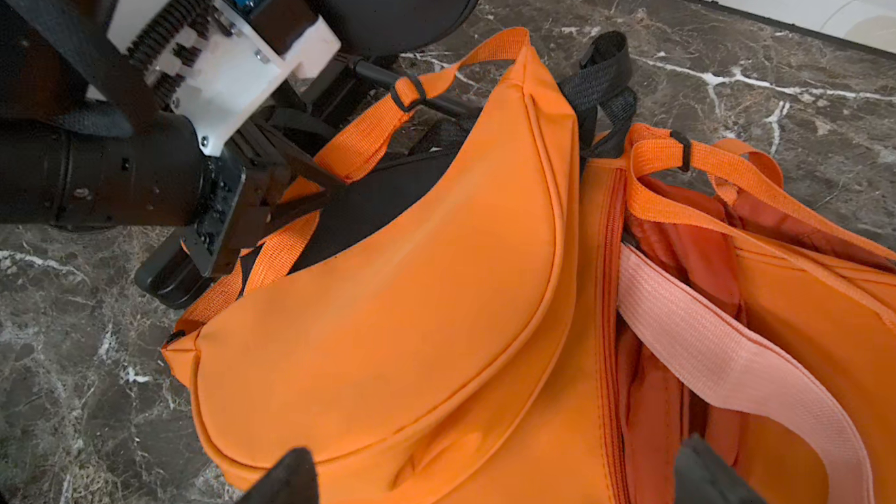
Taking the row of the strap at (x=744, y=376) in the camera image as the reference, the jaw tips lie below it.
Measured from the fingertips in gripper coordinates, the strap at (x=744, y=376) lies 12 centimetres to the right, 7 centimetres down and 9 centimetres forward.
